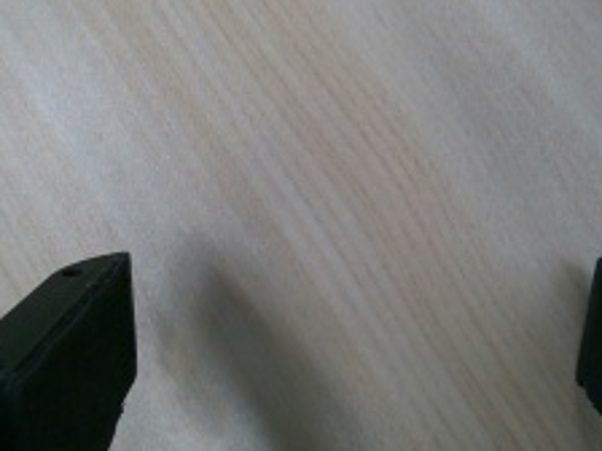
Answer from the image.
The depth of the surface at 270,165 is 11.1 cm.
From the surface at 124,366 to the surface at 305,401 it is 3.6 cm.
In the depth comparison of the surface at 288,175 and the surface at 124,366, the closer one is the surface at 124,366.
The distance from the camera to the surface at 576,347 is 10.2 cm.
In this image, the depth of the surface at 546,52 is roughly 10.5 cm.
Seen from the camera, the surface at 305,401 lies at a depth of 10.8 cm.
